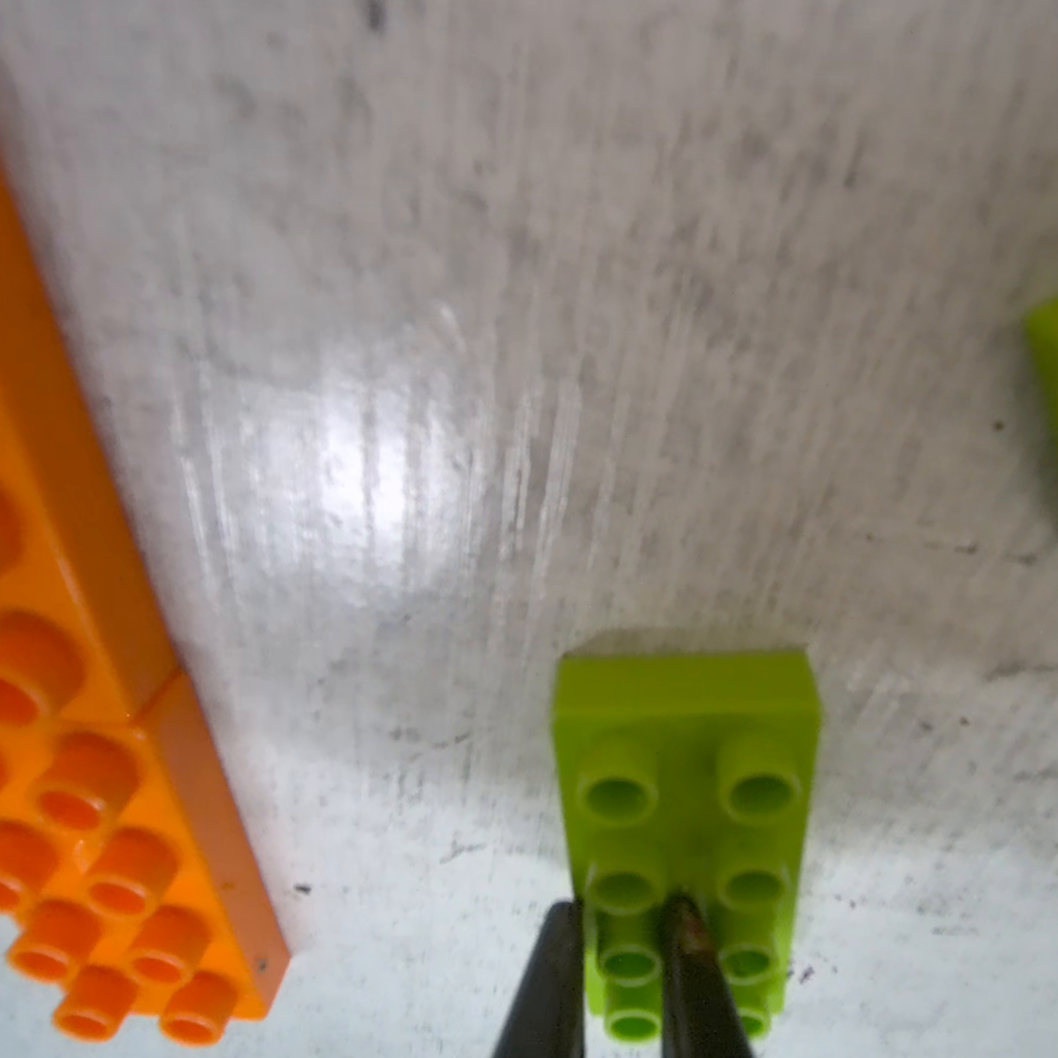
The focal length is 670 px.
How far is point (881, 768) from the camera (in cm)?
9.9
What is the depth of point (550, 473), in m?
0.077
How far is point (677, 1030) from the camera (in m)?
0.075
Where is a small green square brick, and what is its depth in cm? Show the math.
Location: (682, 736)
Edge pixels: (568, 850), (803, 843)
Size in the image = sqrt((803 - 568)**2 + (850 - 843)**2) = 235 px
Physical size ~ 3.1 cm
Distance = focal length * physical size / size in the image = 670 * 3.1 / 235 = 8.8 cm
